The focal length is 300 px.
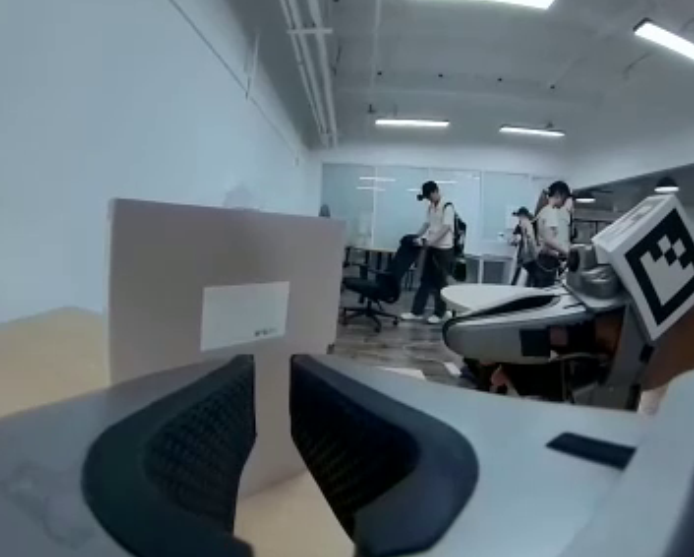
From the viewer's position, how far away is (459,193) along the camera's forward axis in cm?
502.5

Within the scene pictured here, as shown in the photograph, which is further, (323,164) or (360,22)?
(323,164)

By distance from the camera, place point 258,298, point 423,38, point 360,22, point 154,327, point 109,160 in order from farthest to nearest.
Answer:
1. point 423,38
2. point 360,22
3. point 109,160
4. point 258,298
5. point 154,327

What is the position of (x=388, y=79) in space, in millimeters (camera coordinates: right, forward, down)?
(851, 4340, -3225)

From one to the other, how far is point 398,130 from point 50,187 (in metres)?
5.152

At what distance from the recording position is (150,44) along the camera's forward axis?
2.572 ft

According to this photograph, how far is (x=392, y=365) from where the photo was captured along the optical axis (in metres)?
2.424

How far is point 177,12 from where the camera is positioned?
0.891m

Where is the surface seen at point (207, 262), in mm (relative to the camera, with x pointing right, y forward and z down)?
(-101, 202, -9)

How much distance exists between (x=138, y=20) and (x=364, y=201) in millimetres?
4414

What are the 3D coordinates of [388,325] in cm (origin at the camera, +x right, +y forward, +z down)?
(45.7, 342.0, 52.1)

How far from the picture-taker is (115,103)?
0.698 meters

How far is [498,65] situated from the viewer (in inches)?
151.27

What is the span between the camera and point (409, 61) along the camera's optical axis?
3.903m

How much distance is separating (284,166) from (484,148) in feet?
11.956

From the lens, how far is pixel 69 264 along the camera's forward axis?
65.9 centimetres

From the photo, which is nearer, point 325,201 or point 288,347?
point 288,347

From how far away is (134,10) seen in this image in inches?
24.97

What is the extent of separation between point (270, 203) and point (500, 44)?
385.8cm

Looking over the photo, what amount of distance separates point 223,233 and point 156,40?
1320 millimetres

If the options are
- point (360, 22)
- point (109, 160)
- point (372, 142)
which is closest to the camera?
point (109, 160)

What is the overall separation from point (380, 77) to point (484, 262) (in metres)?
3.545

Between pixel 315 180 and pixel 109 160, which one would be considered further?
pixel 315 180
